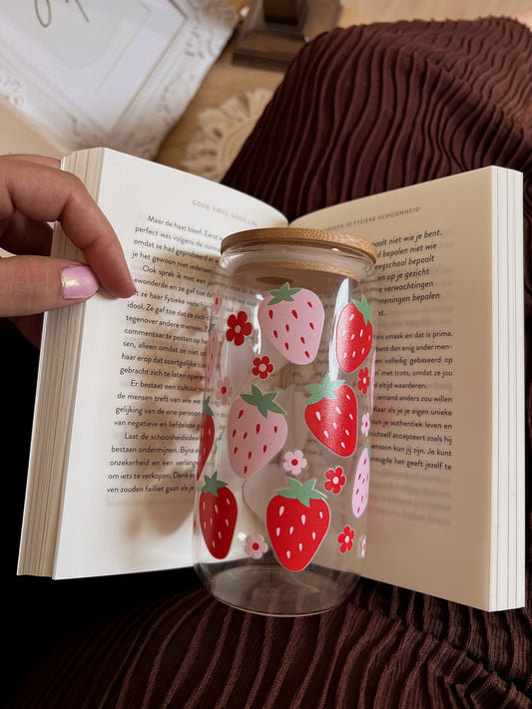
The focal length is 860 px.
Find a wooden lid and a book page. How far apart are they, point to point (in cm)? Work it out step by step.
Wooden lid: at (300, 240), depth ~ 36.1 cm
Book page: at (431, 384), depth ~ 37.6 cm
Gap across the image ~ 8.4 cm
Depth gap = 37.6 - 36.1 = 1.5 cm
Total distance = sqrt(gap across the image**2 + depth gap**2) = sqrt(8.4**2 + 1.5**2) = 8.5 cm
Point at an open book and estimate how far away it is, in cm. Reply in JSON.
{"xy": [418, 380], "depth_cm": 38.2}
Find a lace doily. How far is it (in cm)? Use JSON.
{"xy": [223, 134], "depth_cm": 66.4}
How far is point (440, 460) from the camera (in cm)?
37.0
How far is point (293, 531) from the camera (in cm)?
35.7
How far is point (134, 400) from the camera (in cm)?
38.0
